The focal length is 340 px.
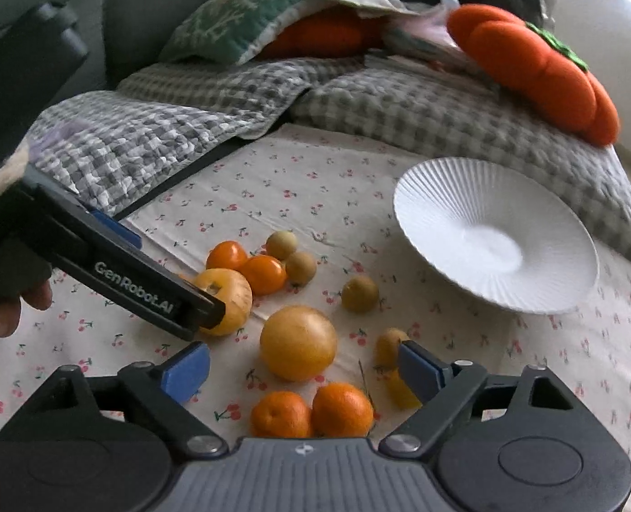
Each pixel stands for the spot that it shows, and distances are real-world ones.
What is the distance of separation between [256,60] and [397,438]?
0.658m

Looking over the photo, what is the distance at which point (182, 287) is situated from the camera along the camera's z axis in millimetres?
129

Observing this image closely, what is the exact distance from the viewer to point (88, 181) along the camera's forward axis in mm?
320

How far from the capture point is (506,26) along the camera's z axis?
36.9 centimetres

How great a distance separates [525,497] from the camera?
36 mm

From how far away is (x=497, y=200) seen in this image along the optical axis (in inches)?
13.00

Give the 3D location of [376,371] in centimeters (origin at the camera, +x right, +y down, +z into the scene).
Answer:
(4.3, 8.0, 22.4)

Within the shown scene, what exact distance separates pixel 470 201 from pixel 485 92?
28.4 centimetres

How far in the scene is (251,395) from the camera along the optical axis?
21.1 centimetres

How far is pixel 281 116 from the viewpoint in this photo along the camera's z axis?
0.512 m

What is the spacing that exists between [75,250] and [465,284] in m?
0.229

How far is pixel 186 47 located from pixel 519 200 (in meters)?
0.659

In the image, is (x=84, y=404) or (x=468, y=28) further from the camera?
(x=468, y=28)

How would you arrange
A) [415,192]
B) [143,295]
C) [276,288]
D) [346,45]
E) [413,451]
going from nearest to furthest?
[413,451] → [143,295] → [276,288] → [415,192] → [346,45]

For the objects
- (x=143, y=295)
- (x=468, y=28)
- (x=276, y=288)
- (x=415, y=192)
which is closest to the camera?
(x=143, y=295)

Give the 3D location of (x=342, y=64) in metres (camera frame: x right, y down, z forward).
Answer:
(0.057, -0.386, 0.601)

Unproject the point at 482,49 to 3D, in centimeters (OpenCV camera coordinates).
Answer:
(26.0, -32.0, 40.0)

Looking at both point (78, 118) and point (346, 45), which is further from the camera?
point (346, 45)

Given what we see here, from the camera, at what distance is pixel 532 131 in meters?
0.378

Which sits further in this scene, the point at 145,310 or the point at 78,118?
the point at 78,118

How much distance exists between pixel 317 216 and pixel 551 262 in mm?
242

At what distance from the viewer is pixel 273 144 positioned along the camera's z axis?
45.1cm
